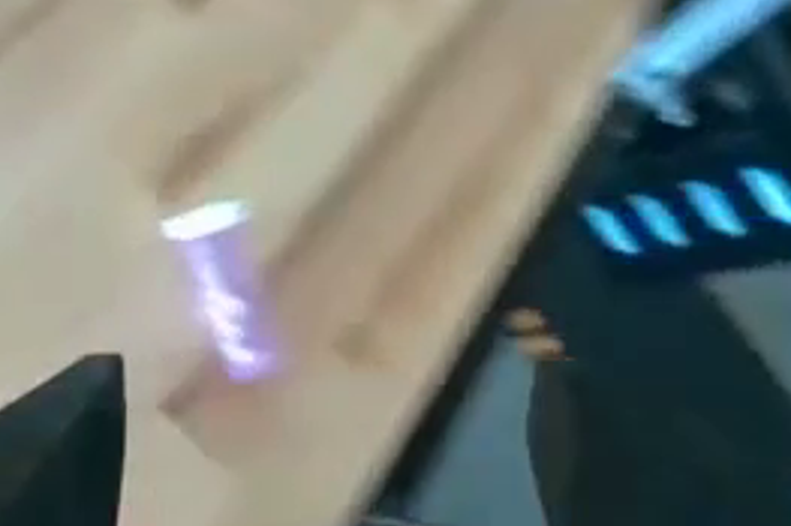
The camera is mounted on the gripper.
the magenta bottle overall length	72 mm
